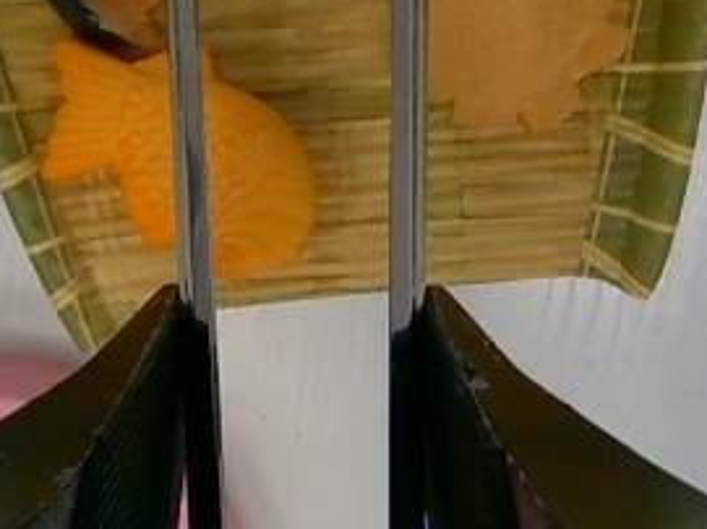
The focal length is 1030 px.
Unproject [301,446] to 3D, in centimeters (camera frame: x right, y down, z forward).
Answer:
(-1.3, 4.6, 26.4)

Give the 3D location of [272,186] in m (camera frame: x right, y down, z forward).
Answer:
(-0.016, -0.016, 0.199)

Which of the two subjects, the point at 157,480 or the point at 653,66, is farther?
the point at 653,66

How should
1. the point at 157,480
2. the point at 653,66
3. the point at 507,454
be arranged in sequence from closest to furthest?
the point at 507,454, the point at 157,480, the point at 653,66

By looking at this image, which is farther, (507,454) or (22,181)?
(22,181)

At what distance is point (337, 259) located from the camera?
222 mm

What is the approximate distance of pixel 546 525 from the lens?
0.234 ft

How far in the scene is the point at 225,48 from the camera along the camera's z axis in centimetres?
21.4

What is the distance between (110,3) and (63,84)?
0.019 metres

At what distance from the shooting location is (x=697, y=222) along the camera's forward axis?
24.5 centimetres

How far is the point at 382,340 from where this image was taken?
0.835 ft

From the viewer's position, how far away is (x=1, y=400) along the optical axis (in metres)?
0.240

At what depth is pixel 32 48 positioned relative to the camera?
20.4cm

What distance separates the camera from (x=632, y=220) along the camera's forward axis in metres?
0.214

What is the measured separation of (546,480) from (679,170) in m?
0.137

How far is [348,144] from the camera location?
217mm

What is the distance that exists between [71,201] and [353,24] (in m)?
0.070

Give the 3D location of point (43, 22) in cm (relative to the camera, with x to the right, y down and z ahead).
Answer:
(-6.4, -5.0, 20.4)

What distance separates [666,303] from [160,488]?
17.1 cm

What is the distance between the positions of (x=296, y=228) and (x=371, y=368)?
0.217ft

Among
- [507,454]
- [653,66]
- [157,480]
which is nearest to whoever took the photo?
[507,454]

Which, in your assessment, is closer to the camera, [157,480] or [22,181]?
[157,480]

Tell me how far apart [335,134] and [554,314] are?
2.95 inches
